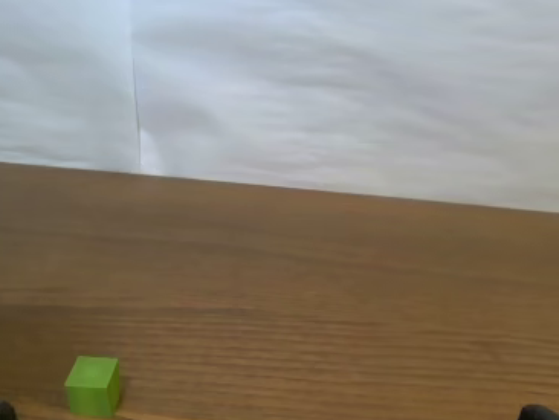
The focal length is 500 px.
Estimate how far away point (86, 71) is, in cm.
59.5
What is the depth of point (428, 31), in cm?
53.2
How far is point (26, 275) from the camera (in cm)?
44.7
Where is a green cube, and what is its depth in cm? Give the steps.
Location: (93, 376)
Edges: (93, 358), (93, 414)
Apparent span = 414 - 358 = 56 px
True span ~ 3.5 cm
Distance = focal length * true span / apparent span = 500 * 3.5 / 56 = 31.2 cm
